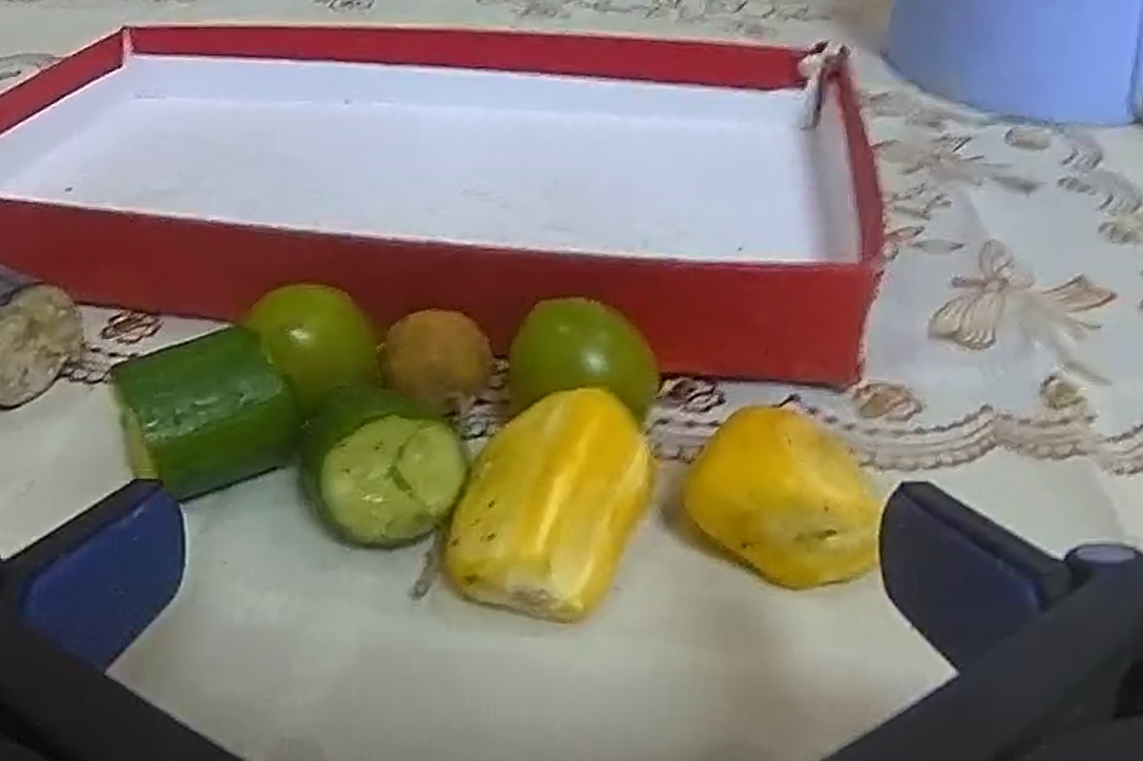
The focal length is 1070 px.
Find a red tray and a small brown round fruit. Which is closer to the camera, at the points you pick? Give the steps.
Red tray: pixel (488, 173), depth ≈ 39.6 cm
Small brown round fruit: pixel (432, 352), depth ≈ 25.5 cm
Comparison: 25.5 < 39.6
Closer: small brown round fruit
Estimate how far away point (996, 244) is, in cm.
34.7
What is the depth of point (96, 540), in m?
0.105
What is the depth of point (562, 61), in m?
0.444
